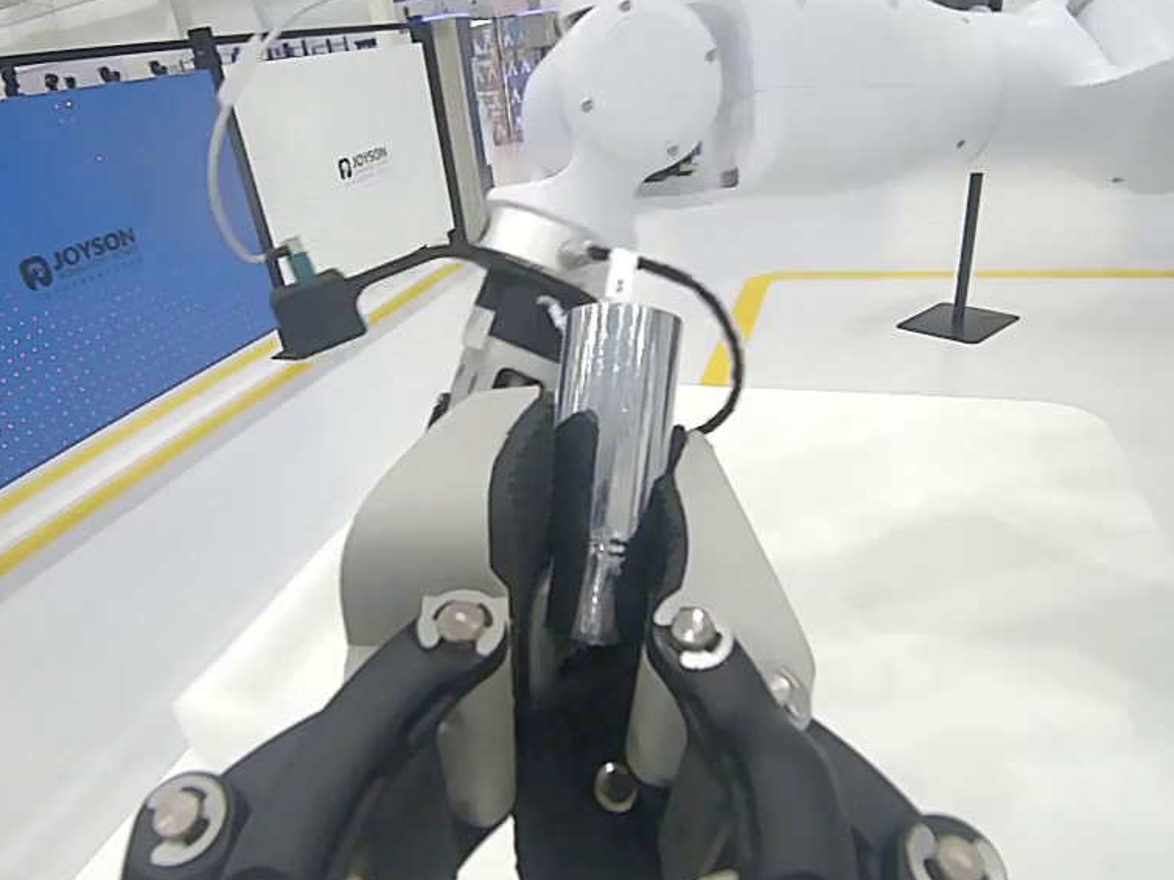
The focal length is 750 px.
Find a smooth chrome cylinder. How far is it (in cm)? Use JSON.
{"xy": [618, 367], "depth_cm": 11.8}
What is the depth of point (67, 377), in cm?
217.9
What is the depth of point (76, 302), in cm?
217.9
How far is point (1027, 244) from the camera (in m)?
3.09
